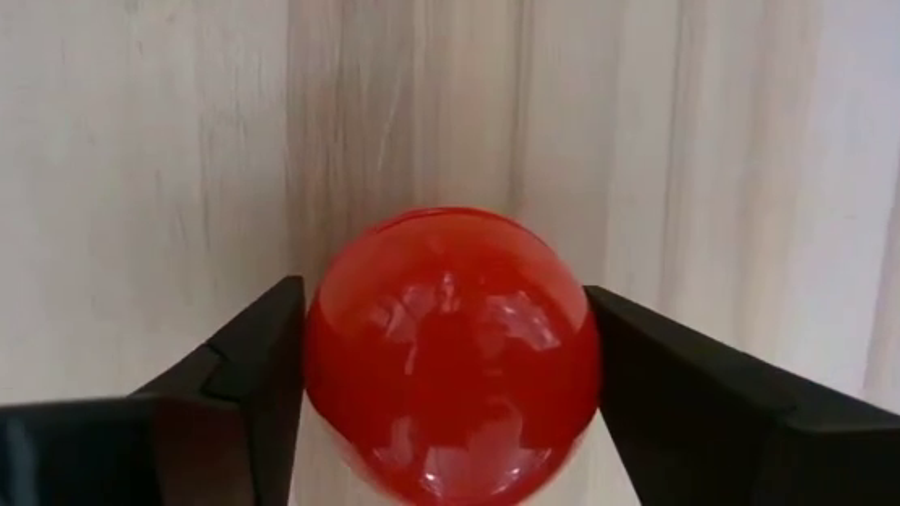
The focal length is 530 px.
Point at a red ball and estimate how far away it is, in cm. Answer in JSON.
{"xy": [454, 346], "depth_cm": 7.9}
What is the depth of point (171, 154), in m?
0.118
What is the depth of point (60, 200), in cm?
11.8
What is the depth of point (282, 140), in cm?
11.9
